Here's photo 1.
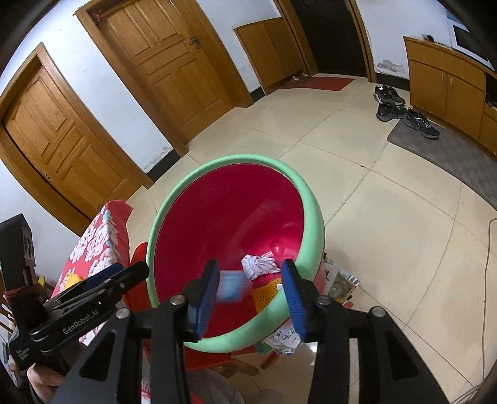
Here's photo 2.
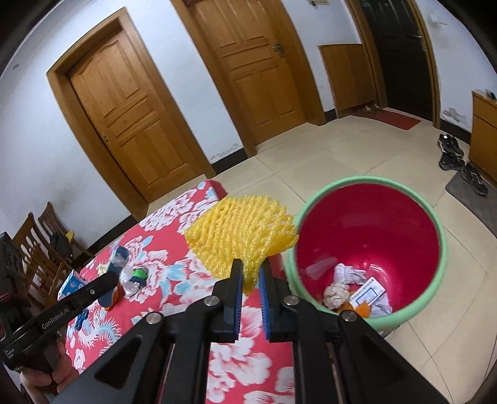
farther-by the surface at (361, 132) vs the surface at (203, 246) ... 1310 mm.
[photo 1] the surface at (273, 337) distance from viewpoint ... 327 mm.
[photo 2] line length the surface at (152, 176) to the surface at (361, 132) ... 2175 mm.
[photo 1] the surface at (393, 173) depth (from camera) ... 696 mm.
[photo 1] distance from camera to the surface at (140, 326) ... 65 mm.
